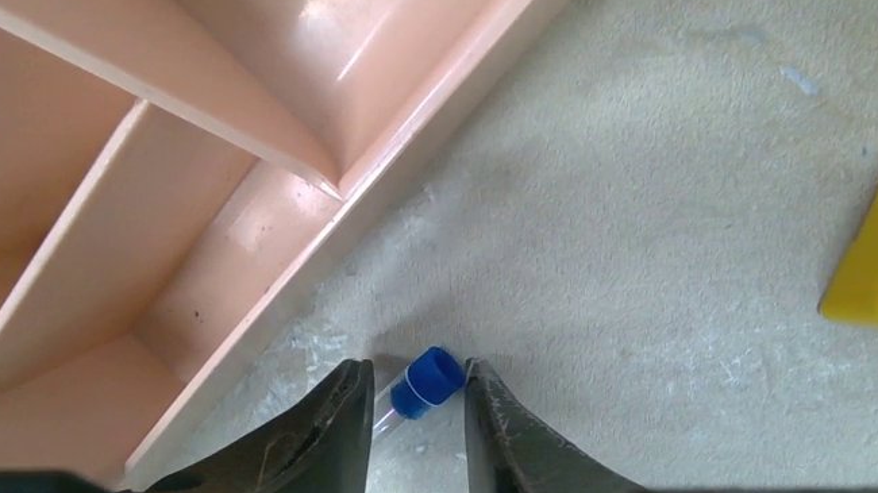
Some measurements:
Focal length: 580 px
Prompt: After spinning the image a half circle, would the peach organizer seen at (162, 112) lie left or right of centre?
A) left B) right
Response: B

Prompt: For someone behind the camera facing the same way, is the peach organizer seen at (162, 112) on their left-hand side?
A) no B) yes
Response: B

